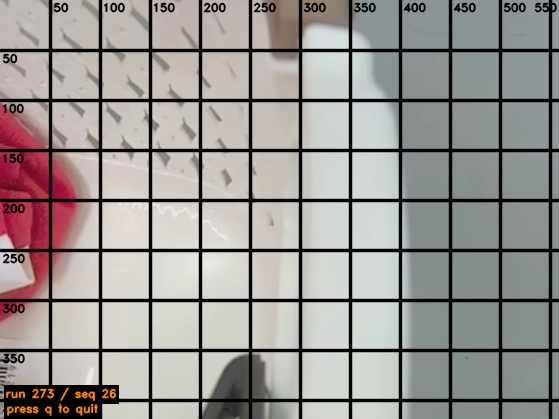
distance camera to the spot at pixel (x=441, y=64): 223 mm.
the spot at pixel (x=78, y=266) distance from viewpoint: 214 mm.
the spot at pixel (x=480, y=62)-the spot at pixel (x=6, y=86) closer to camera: The spot at pixel (x=6, y=86).
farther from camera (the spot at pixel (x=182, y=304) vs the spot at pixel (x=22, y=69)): The spot at pixel (x=182, y=304).
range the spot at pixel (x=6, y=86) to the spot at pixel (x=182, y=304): 80 mm.
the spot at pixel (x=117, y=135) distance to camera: 198 mm.
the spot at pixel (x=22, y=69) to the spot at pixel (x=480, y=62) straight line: 137 mm.
